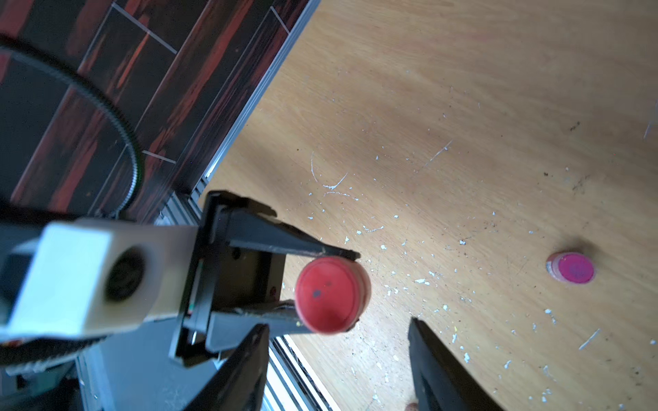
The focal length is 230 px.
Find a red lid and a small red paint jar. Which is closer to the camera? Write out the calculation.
Red lid: at (327, 291), depth ≈ 10.4 cm
Small red paint jar: at (570, 267), depth ≈ 25.6 cm
Depths: 10.4 < 25.6
Closer to the camera: red lid
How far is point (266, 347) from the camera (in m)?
0.089
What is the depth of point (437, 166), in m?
0.369
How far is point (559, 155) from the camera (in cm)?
30.5
